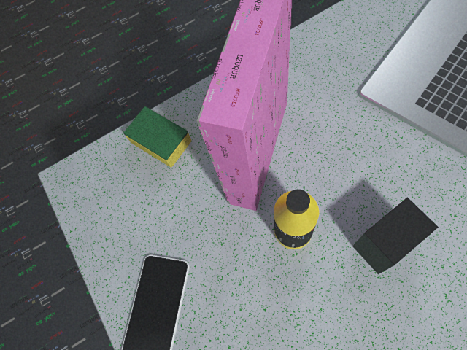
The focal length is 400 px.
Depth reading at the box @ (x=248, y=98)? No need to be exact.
Close to 415 mm.
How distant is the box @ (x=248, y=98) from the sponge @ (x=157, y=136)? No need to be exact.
Around 325 mm.
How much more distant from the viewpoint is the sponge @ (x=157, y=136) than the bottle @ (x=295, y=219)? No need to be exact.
The sponge @ (x=157, y=136) is farther by 182 mm.
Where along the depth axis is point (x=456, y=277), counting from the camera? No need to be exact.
Estimated at 605 mm.
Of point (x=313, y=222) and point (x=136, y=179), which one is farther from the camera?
Point (x=136, y=179) is the more distant one.
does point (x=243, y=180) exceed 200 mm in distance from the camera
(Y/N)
Y.
